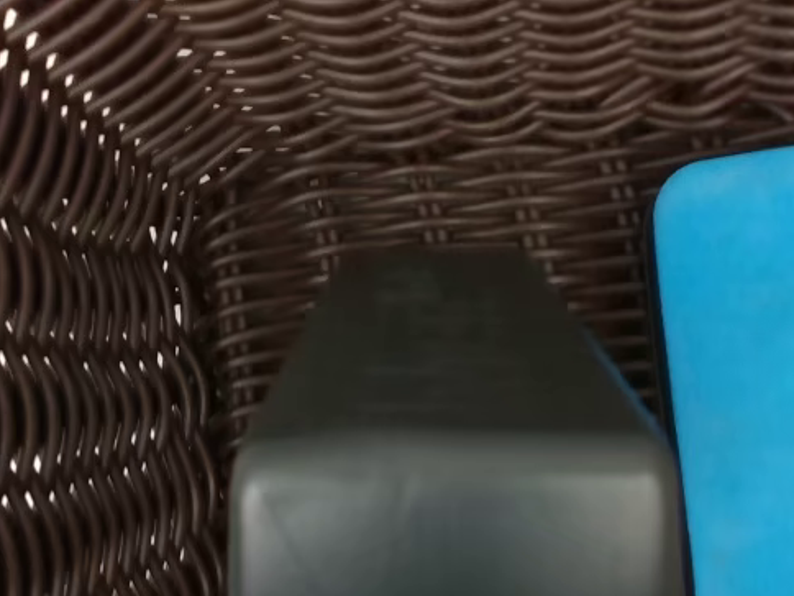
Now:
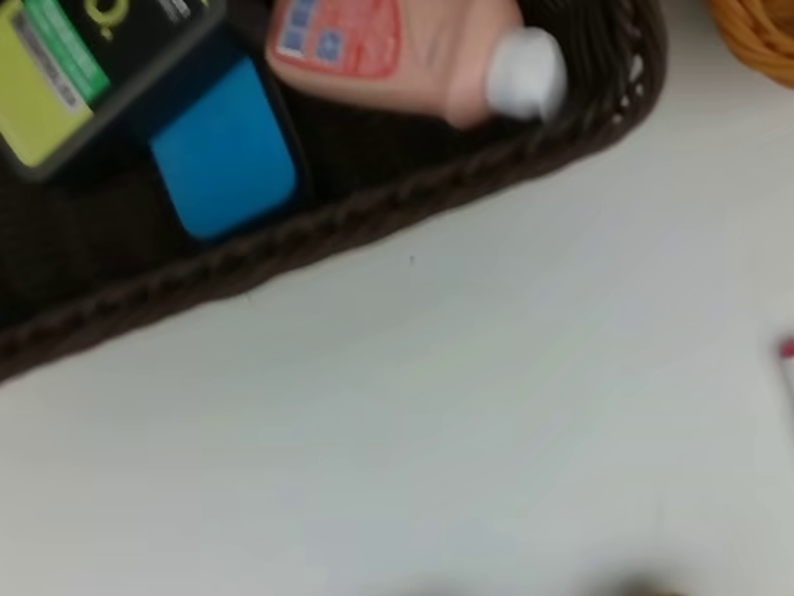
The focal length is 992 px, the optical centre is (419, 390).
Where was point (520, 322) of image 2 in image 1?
out of view
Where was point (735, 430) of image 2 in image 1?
out of view
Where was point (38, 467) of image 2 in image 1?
out of view
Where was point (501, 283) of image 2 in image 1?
out of view
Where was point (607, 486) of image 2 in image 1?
out of view
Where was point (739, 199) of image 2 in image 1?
out of view
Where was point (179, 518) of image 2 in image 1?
out of view
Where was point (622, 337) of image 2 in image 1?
out of view
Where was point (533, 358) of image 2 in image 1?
out of view
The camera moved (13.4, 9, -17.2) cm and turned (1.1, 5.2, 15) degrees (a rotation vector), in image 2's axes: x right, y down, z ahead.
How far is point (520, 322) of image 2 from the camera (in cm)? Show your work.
Same point in image 1: out of view, so can't triangulate
Estimated depth ≈ 39.4 cm
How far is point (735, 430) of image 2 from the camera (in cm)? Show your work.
Same point in image 1: out of view, so can't triangulate
Estimated depth ≈ 40.1 cm
